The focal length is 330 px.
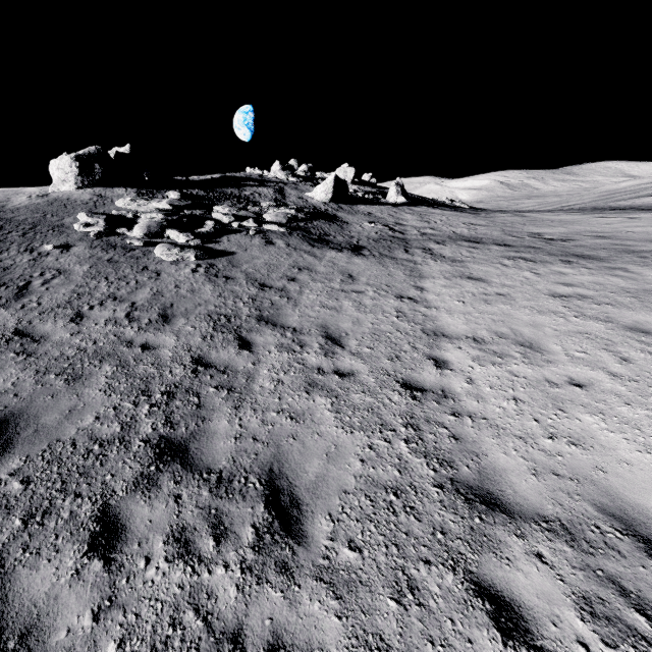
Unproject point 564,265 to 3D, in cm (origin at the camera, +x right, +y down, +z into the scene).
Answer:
(819, -208, 1118)

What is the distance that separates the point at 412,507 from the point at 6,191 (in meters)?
26.4

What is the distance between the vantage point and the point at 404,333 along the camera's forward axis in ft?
25.2

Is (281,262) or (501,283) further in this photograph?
(281,262)

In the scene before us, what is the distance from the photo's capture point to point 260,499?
4.03m

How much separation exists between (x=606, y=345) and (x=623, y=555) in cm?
447

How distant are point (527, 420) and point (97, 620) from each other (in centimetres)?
576

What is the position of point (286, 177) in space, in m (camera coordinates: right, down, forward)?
(-3.51, -13.26, 29.17)

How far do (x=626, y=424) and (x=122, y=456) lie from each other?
285 inches

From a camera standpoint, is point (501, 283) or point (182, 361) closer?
point (182, 361)

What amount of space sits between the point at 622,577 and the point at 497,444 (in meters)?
1.75

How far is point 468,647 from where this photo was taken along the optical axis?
110 inches

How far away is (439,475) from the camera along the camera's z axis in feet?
14.2

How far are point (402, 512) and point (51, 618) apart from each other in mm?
3554

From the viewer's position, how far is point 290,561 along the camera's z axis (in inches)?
134

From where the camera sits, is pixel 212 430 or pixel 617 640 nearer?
pixel 617 640

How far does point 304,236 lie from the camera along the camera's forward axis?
15.6 meters

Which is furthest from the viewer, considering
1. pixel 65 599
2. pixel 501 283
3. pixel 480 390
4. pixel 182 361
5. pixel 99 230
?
pixel 99 230

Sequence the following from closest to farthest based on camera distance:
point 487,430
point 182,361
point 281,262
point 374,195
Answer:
1. point 487,430
2. point 182,361
3. point 281,262
4. point 374,195

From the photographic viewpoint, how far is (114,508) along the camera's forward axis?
12.7 feet

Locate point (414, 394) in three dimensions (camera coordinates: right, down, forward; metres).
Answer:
(1.56, 1.22, 5.78)

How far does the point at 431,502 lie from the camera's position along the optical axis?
3977 millimetres

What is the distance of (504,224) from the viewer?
2020cm
